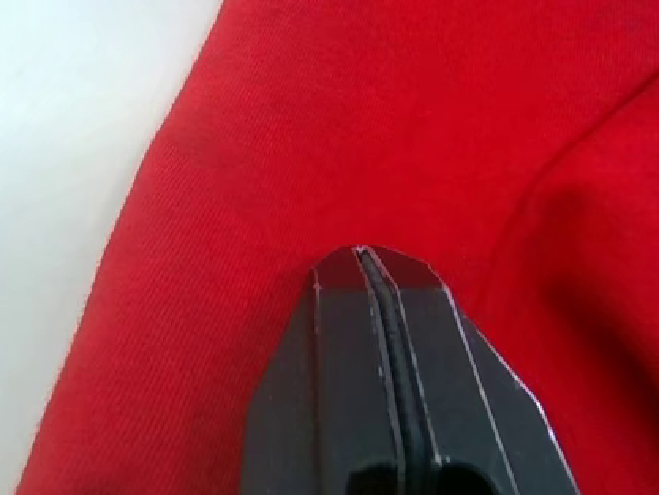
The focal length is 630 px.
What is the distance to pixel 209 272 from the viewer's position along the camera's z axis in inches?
3.49

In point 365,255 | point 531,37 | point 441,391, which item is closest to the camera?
point 441,391

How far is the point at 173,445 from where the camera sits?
7.7cm

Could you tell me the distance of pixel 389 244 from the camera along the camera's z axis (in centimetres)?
10.0

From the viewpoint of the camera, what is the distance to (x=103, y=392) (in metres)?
0.079

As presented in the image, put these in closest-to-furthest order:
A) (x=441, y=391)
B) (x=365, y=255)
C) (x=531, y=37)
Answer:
(x=441, y=391)
(x=365, y=255)
(x=531, y=37)

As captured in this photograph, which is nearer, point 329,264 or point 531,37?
point 329,264

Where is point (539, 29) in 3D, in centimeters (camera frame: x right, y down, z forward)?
(4.0, -4.1, 11.8)

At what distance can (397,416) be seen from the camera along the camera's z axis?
6.1cm

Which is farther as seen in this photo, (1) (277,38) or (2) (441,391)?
(1) (277,38)

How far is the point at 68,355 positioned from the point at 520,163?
7.8 centimetres

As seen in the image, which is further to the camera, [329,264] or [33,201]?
[33,201]

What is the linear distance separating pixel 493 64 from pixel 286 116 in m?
0.041

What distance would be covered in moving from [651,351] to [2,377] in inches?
3.65

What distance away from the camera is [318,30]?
0.110m

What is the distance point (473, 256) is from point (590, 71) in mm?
44

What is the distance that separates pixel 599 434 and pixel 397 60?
0.225ft

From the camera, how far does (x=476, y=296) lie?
9.7cm

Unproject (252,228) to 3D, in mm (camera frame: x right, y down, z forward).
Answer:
(-12, -3, 94)

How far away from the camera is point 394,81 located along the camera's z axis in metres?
0.111

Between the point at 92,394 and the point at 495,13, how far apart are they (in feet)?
0.320

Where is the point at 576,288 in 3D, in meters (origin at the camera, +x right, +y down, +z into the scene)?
(0.037, 0.006, 0.095)

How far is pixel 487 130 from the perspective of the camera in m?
0.110
